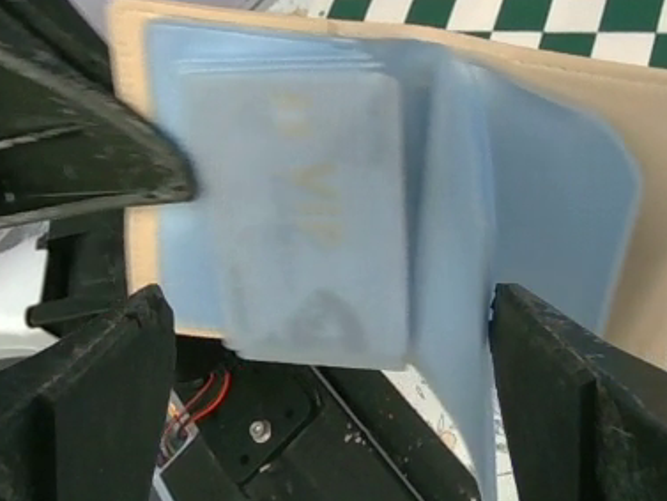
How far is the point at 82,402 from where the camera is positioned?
0.099 m

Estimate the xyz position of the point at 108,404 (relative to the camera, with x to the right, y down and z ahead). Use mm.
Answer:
(-32, 22, 110)

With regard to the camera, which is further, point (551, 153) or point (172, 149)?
point (172, 149)

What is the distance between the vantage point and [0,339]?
432 mm

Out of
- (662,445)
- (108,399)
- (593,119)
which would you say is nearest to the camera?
(662,445)

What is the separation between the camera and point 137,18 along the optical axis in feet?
0.602

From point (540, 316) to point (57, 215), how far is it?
149mm

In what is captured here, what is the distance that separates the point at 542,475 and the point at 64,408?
0.069 meters

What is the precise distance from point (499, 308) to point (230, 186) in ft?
0.282

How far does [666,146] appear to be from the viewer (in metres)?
0.170

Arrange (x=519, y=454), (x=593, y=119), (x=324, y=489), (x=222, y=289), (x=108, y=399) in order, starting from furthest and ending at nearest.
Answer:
1. (x=324, y=489)
2. (x=222, y=289)
3. (x=593, y=119)
4. (x=519, y=454)
5. (x=108, y=399)

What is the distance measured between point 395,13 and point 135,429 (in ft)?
1.688

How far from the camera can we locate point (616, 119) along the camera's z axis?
0.169 m

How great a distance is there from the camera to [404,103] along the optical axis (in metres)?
0.179

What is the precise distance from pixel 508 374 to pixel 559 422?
3.1 centimetres

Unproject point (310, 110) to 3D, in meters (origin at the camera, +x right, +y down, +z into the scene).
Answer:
(-0.006, -0.034, 0.183)

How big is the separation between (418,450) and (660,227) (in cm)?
29.0

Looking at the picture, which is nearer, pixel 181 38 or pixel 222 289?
pixel 181 38

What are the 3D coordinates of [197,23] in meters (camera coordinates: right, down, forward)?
(-0.033, -0.054, 0.180)

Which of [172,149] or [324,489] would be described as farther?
[324,489]

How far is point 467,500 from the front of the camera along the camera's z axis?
1.378 ft

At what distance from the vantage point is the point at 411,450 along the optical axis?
1.456 feet

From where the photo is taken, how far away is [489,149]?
0.171 m
